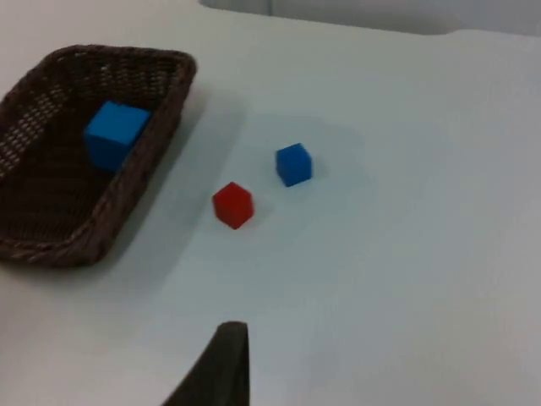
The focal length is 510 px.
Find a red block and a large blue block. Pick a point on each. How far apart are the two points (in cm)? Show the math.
Red block: pixel (232, 205), depth ≈ 48.8 cm
Large blue block: pixel (115, 131), depth ≈ 51.3 cm
Difference in the image plane ≈ 13.8 cm
Depth difference = 51.3 - 48.8 = 2.5 cm
Distance = √(difference in the image plane² + depth difference²) = √(13.8² + 2.5²) = 14.0 cm
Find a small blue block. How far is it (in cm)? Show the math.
Pixel: (292, 162)
Opposite edges: (287, 147), (300, 182)
Apparent size = √((300 - 287)² + (182 - 147)²) = 37 px
Real size ≈ 3.8 cm
Distance from the camera = focal length × real size / apparent size = 510 × 3.8 / 37 = 52.4 cm
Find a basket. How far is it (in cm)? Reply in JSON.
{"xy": [156, 139], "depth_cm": 51.9}
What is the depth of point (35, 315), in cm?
45.6
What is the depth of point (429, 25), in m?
0.728
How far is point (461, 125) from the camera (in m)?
0.580
